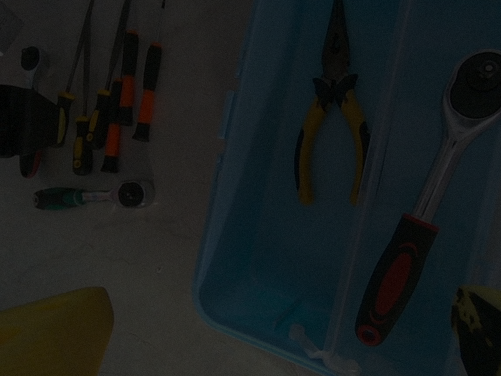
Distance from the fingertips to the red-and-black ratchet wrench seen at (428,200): 10.1 centimetres.
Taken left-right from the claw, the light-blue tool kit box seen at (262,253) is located 1.3 centimetres to the left.
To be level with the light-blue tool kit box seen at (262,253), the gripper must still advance 15.4 centimetres.
